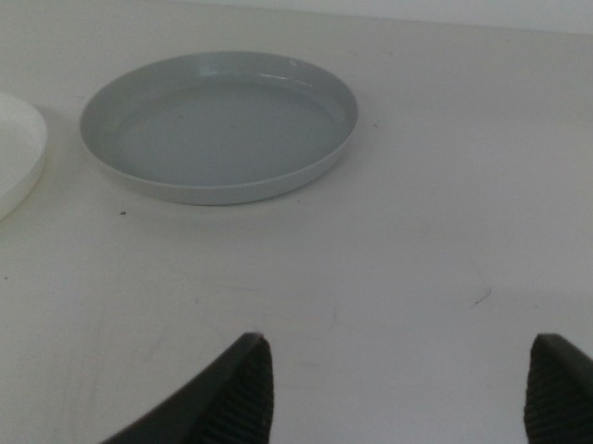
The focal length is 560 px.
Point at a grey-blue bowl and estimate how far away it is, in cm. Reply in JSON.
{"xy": [220, 122], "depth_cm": 41.3}
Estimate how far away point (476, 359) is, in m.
0.272
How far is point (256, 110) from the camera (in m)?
0.430
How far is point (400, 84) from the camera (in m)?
0.484
